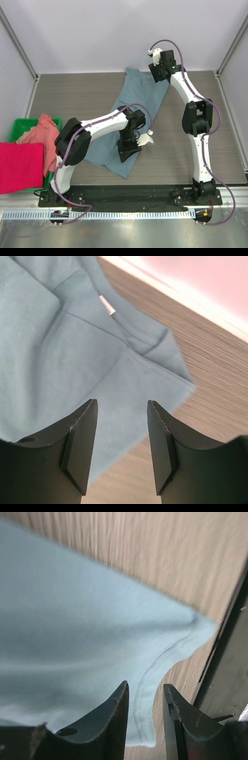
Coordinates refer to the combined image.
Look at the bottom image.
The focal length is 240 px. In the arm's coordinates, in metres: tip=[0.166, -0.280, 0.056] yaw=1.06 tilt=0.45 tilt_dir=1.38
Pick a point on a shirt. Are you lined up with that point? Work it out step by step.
Shirt: at (50, 632)
Going straight down, the gripper lands at: (124, 647)
Offset right in the picture ≈ -0.047 m
Offset up in the picture ≈ 0.026 m
Picture right, in the arm's axes = (cos(yaw), sin(yaw)) = (cos(1.06), sin(1.06)) = (0.489, 0.872)
Picture up, in the arm's axes = (-sin(yaw), cos(yaw)) = (-0.872, 0.489)
Move = offset right · picture right + offset up · picture up = -0.047 · (0.489, 0.872) + 0.026 · (-0.872, 0.489) = (-0.046, -0.028) m
Target = tip + move = (0.166, -0.280) + (-0.046, -0.028) = (0.120, -0.308) m
Length of the move = √((-0.046)² + (-0.028)²) = 0.054 m
Lined up (within 0.02 m)? 0.054 ≥ 0.02, so no
